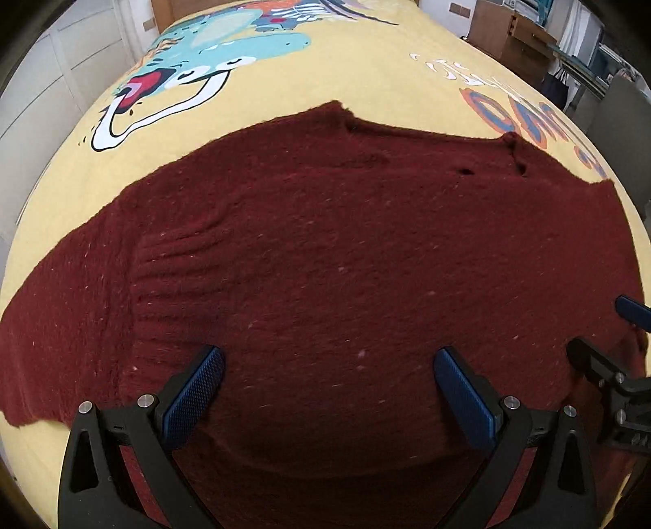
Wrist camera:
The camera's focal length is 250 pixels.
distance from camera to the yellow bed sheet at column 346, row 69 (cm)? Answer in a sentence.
The estimated depth of the yellow bed sheet at column 346, row 69 from the camera is 22.7 cm.
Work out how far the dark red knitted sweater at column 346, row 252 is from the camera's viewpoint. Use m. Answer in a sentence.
The dark red knitted sweater at column 346, row 252 lies at roughly 0.116 m from the camera.
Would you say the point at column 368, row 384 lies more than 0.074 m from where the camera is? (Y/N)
Y
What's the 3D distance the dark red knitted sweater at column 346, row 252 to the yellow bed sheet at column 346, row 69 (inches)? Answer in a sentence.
The distance separating the dark red knitted sweater at column 346, row 252 and the yellow bed sheet at column 346, row 69 is roughly 10.3 in.
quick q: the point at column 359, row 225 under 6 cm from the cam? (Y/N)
N
